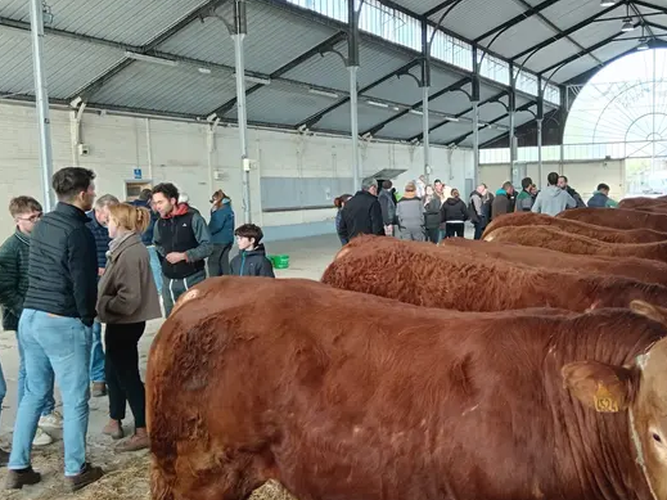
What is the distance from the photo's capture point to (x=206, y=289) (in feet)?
9.97

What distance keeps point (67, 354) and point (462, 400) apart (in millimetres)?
2750

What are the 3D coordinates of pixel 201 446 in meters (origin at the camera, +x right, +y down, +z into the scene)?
(-0.53, 0.79, 2.72)

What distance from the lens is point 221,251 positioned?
28.1 feet

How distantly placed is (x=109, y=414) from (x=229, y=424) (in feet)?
10.3

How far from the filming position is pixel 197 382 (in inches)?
107

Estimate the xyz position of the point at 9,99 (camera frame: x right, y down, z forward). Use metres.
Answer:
(-7.13, -3.33, 15.48)

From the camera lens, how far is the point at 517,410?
2121mm

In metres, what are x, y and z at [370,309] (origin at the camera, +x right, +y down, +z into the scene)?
(0.15, 0.23, 2.61)

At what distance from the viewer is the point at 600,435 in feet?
6.69

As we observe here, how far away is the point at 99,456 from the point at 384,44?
16806mm

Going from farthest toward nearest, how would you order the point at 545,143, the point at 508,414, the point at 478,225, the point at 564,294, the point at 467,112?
the point at 545,143, the point at 467,112, the point at 478,225, the point at 564,294, the point at 508,414

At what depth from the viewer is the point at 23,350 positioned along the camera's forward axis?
439cm

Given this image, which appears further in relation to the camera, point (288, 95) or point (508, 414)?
point (288, 95)

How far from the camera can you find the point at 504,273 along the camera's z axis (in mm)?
3987

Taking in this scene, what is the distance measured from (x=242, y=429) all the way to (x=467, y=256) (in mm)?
2215

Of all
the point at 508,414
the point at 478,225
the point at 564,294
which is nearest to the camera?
the point at 508,414

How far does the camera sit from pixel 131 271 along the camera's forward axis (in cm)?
484

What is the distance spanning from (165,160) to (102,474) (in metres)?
16.3

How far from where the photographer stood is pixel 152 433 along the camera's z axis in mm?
2937

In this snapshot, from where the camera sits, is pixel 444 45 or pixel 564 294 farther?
pixel 444 45

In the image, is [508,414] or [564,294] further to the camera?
[564,294]

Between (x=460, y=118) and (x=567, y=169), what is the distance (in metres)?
10.2
